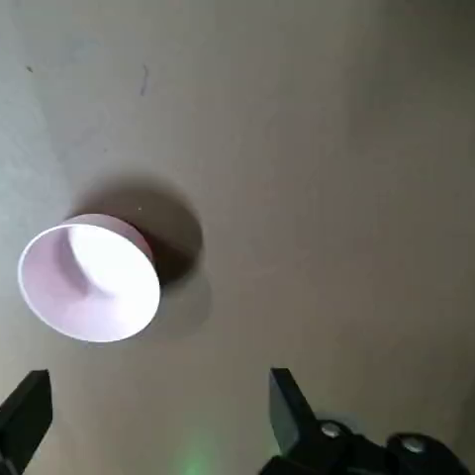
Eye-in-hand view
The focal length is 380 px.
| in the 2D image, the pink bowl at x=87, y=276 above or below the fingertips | above |
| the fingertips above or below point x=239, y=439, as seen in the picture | above |
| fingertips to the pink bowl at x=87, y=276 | 23.4 cm |
